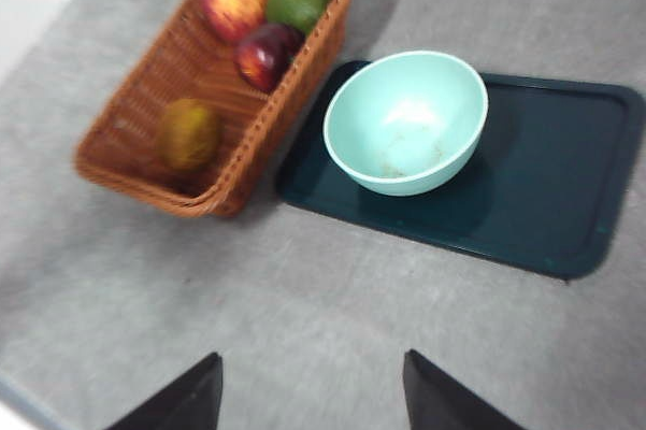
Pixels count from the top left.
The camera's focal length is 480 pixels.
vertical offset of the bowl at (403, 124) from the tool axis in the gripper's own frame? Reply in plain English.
It's 0.023 m up.

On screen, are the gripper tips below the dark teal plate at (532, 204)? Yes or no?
Yes.

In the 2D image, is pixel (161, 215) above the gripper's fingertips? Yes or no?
Yes.

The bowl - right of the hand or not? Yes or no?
Yes

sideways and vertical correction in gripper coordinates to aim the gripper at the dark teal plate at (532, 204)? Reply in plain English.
Go 0.161 m right and 0.024 m down.

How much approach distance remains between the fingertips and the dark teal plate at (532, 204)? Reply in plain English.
Close to 0.237 m.

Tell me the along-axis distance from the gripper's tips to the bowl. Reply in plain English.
The bowl is 0.323 m ahead.

